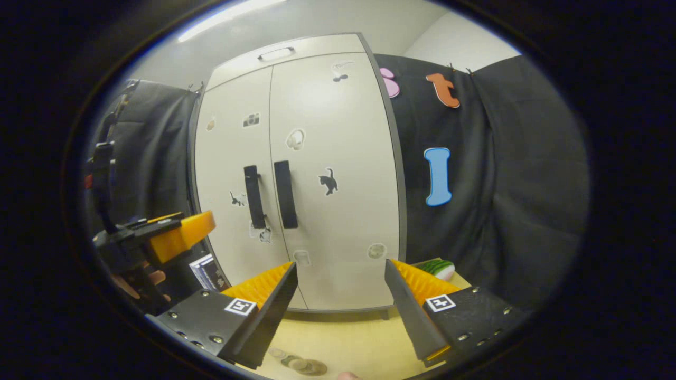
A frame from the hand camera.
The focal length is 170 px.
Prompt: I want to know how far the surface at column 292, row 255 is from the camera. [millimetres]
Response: 352

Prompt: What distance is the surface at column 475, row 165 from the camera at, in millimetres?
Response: 636

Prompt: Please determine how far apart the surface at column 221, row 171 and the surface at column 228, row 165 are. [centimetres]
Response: 2.6

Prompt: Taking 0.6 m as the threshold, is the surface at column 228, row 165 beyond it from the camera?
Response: no

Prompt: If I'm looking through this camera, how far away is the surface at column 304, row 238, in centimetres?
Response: 34.5

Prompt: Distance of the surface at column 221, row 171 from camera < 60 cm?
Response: yes

